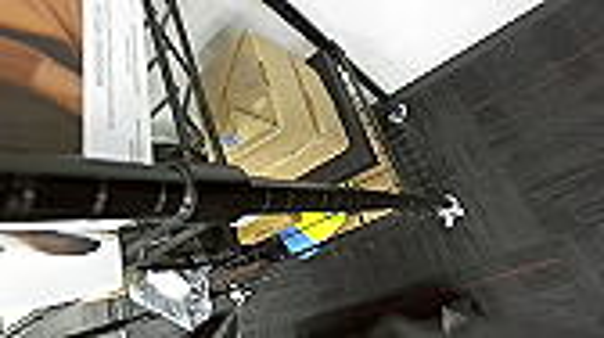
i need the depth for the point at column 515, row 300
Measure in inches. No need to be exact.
35 inches.

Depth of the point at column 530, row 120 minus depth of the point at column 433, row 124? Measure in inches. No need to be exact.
Looks like -6 inches.

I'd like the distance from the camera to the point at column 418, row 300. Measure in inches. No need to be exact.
That's 40 inches.

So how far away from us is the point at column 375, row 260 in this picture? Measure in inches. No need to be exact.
I'd say 43 inches.

